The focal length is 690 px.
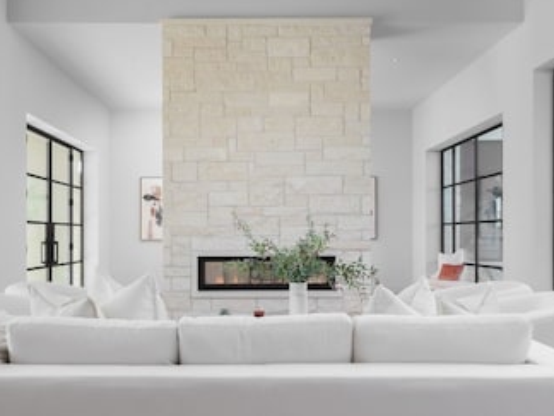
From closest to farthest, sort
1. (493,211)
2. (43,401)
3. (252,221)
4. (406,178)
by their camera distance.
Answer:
(43,401)
(252,221)
(493,211)
(406,178)

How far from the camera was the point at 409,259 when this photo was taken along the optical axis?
9814mm

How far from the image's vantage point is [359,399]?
7.16 ft

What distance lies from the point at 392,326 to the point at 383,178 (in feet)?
24.7

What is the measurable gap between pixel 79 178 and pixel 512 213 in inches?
214

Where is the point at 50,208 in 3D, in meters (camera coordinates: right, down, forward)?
(-2.57, 0.00, 7.83)

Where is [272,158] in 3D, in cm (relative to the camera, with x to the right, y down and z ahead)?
(-4, -42, 599)

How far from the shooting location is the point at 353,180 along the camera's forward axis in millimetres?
5986

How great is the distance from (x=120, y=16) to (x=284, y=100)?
1.57 m

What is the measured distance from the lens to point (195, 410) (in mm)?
2176

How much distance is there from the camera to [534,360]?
2.45m

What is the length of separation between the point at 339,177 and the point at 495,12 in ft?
6.40

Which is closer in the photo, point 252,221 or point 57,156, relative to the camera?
point 252,221

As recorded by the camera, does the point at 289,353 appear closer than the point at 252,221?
Yes

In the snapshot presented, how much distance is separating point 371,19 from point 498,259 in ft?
9.59

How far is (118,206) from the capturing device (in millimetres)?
9750

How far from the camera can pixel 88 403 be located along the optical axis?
2.17 metres

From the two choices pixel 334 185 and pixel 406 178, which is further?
pixel 406 178

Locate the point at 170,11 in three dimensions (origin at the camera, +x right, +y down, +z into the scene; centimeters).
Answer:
(-91, -167, 599)

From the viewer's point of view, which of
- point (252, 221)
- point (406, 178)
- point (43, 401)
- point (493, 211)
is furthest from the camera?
point (406, 178)

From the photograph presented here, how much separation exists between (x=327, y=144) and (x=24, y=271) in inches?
114

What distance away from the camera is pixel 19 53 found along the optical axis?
20.3 ft

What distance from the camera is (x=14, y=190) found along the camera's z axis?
19.7 ft
